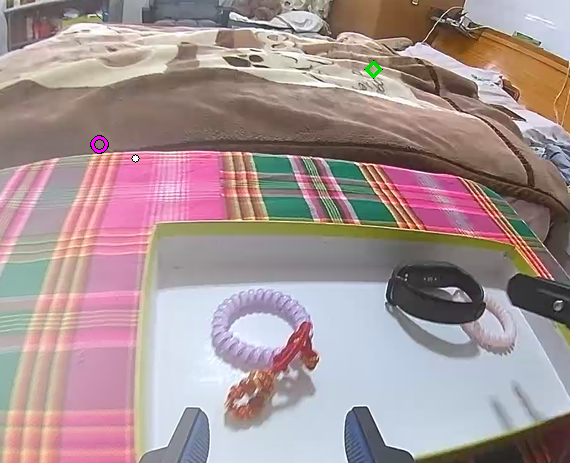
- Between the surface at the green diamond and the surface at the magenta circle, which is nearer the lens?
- the surface at the magenta circle
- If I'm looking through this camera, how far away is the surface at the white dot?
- approximately 347 mm
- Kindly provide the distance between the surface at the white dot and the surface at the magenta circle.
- approximately 292 mm
